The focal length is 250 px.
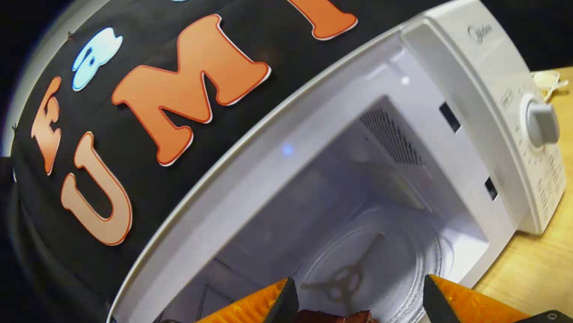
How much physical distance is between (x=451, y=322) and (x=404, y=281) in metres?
0.160

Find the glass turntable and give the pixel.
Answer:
(392, 255)

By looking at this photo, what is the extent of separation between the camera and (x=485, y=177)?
14.2 cm

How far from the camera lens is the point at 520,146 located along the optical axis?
0.360ft

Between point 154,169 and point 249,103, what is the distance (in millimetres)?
289

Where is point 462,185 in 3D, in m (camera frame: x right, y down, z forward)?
(0.122, 0.018, 0.141)

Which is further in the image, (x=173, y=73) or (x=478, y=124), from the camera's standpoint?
(x=173, y=73)

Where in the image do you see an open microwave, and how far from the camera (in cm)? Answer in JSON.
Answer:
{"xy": [468, 127], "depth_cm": 13.0}

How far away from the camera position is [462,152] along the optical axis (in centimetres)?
13.7

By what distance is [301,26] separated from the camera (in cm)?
56.1

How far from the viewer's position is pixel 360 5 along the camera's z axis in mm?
572

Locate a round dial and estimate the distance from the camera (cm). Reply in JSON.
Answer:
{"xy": [541, 123], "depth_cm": 10.5}

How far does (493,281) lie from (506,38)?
0.840 ft

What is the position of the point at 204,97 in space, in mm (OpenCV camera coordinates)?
(-200, -170, 545)

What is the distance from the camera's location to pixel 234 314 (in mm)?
93

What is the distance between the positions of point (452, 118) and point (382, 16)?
0.667 metres

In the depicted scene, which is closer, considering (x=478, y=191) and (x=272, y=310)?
(x=272, y=310)

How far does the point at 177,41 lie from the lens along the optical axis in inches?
20.62

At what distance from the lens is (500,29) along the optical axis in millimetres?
100

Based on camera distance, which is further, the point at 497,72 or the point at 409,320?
the point at 409,320
